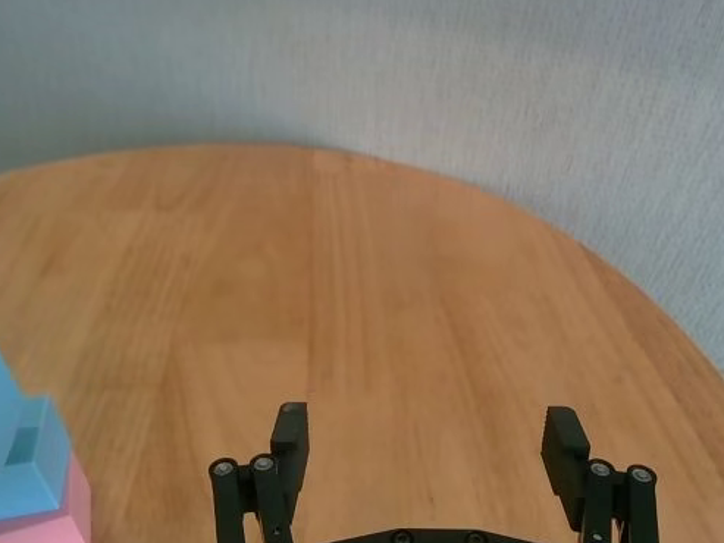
Tell me the distance from the viewpoint to the spot at pixel (178, 79). Report lengths in cm. Digits only.

55.9

Tell me: the spot at pixel (420, 66) or the spot at pixel (436, 376), which is nearer the camera?

spot at pixel (436, 376)

Are the camera and the spot at pixel (357, 226) separated by more than 100 centimetres?

No.

Say which is more distant from the camera: the spot at pixel (27, 144) or the spot at pixel (445, 251).

spot at pixel (27, 144)

For the log: distance between the spot at pixel (654, 222) and the spot at pixel (178, 79)? Report lengths in cm. Digits only.

44.4

depth of the spot at pixel (654, 222)
Report lengths in cm. Digits only.

43.4

